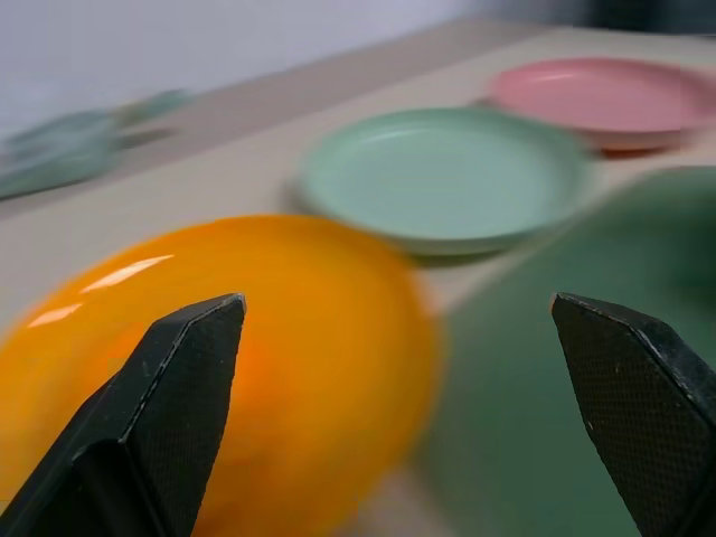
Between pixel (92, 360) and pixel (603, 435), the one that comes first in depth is pixel (603, 435).
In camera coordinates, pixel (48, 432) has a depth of 17.5 cm.
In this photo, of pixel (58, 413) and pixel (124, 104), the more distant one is pixel (124, 104).
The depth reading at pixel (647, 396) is 6.9 cm.
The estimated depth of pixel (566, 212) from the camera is 25.4 cm.
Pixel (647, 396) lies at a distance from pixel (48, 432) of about 20.6 cm.
